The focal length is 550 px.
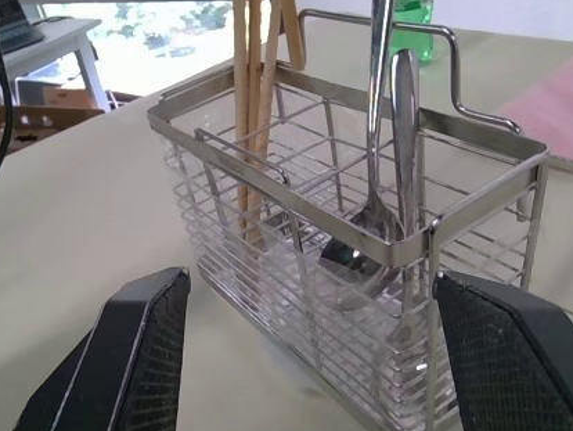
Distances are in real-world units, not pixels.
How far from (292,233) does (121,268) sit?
234 millimetres

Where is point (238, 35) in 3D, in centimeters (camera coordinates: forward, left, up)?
(34.2, 3.0, 11.0)

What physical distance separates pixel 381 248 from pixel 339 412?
0.136 meters

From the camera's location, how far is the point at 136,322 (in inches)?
2.79

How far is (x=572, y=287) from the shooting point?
13.51 inches

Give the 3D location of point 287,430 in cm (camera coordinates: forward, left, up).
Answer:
(28.4, -0.1, -11.4)

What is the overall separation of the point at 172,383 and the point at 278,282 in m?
0.209

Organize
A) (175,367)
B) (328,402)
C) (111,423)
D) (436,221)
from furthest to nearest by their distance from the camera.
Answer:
(328,402), (436,221), (175,367), (111,423)

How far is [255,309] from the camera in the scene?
1.136 ft

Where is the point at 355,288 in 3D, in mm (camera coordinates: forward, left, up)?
(239, -29, -32)

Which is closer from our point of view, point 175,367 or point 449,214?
point 175,367

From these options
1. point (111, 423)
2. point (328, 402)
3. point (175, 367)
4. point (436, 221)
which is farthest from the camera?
point (328, 402)

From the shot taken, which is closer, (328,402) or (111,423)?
(111,423)

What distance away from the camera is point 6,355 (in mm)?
365

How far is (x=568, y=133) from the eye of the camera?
482 mm

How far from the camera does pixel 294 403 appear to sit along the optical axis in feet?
0.980

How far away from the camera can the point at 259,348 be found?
33.7cm

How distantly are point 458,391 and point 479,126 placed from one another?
170mm

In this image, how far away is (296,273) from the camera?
289 millimetres

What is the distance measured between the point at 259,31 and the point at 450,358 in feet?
0.938

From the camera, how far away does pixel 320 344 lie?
0.289 meters

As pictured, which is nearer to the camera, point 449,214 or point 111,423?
point 111,423

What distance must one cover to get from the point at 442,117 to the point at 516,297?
18.2 centimetres
